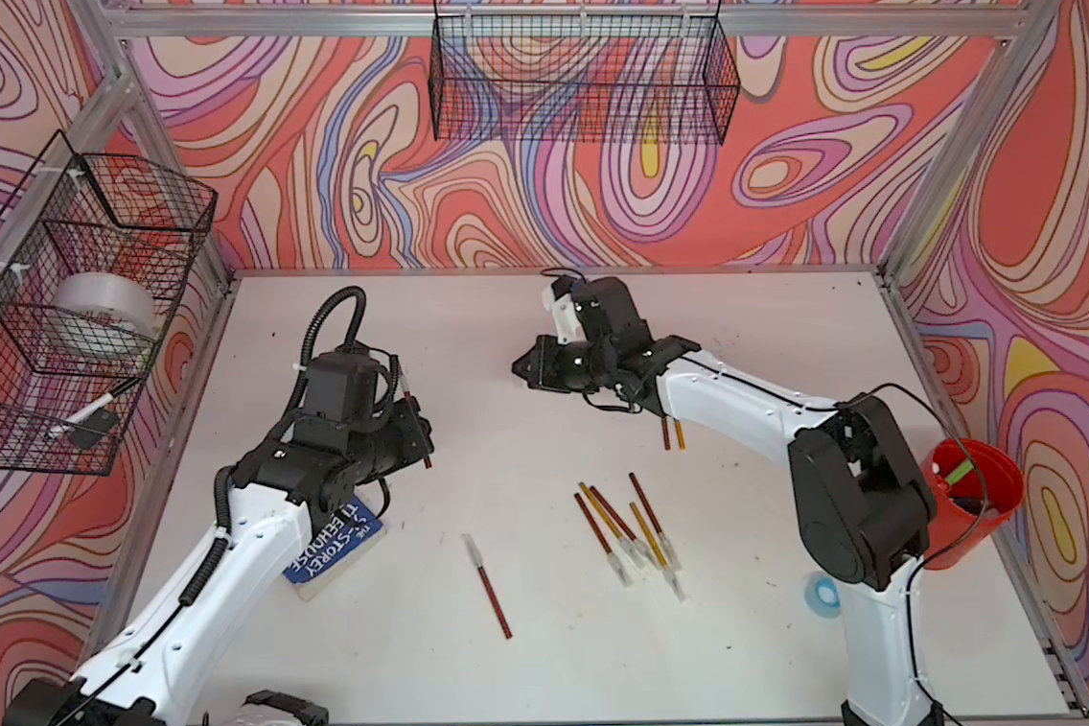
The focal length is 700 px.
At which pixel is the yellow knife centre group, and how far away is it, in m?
(582, 486), 0.967 m
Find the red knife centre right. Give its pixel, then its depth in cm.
(669, 550), 90.6 cm
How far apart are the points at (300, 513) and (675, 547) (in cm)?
54.1
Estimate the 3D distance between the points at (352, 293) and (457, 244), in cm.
58.6
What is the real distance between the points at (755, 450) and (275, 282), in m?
0.918
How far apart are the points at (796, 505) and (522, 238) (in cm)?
75.3
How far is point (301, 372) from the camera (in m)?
0.627
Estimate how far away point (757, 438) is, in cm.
60.8
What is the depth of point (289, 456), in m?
0.583
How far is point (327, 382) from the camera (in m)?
0.619
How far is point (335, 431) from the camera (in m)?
0.619
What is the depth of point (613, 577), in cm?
88.3
